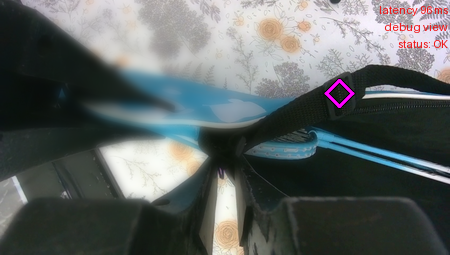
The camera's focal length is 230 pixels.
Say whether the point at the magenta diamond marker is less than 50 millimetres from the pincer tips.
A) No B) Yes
A)
